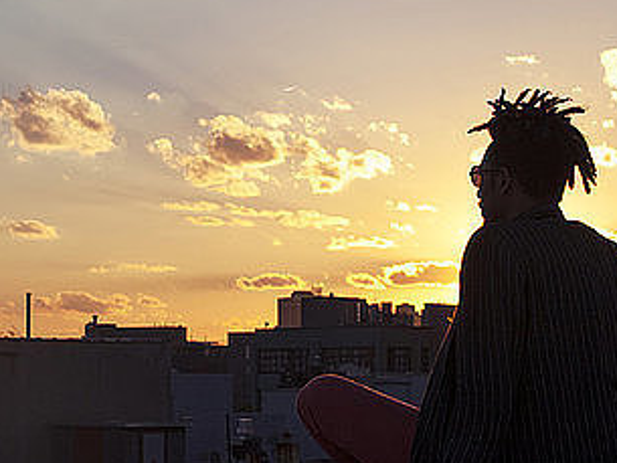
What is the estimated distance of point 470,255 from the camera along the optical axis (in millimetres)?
4987

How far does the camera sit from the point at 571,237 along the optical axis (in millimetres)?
5068

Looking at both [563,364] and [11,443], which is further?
[11,443]

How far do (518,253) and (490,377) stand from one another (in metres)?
0.45

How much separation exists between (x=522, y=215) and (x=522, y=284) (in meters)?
0.34

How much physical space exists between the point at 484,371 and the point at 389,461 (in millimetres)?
650

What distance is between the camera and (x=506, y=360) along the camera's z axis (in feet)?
16.0

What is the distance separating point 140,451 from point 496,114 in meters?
38.1

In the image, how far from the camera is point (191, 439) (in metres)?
60.2

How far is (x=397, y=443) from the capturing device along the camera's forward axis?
5.31 metres

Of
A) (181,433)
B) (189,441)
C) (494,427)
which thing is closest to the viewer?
(494,427)

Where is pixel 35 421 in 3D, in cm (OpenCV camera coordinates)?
(-875, 610, 4403)

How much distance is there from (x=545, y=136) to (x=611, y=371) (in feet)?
2.92

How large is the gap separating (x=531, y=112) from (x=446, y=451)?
1302 millimetres

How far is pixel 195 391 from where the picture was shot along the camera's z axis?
62.7 m

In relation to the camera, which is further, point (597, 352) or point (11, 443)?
point (11, 443)

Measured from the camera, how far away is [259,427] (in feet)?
189

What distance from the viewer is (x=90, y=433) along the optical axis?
43.9 m

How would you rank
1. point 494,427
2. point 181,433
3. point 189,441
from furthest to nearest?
point 189,441, point 181,433, point 494,427

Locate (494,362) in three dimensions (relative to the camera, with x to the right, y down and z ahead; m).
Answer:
(0.65, 0.46, 4.88)

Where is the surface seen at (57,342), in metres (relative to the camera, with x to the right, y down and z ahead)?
(-8.21, 3.65, 44.91)

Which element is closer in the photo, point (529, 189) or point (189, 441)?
point (529, 189)

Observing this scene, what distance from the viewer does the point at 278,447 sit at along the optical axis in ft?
175
